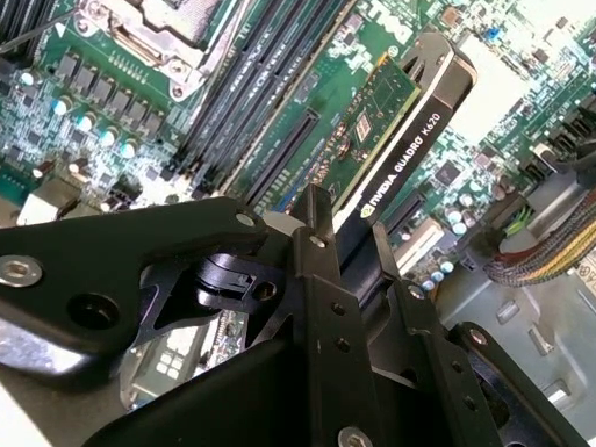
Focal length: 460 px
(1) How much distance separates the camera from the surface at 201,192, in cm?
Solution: 27.0 cm.
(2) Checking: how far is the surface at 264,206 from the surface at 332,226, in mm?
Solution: 167 mm.
